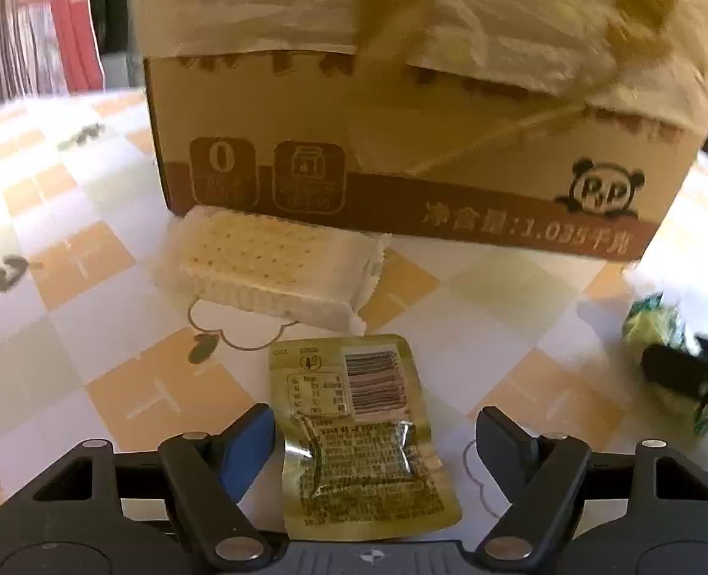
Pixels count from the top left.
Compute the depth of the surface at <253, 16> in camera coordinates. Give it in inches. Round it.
7

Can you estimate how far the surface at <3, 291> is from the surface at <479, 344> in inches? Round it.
10

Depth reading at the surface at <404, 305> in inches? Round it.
8

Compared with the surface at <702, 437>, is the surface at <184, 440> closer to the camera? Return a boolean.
true

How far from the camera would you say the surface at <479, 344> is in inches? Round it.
8

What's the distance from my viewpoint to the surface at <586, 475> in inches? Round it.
3

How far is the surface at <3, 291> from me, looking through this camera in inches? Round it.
8

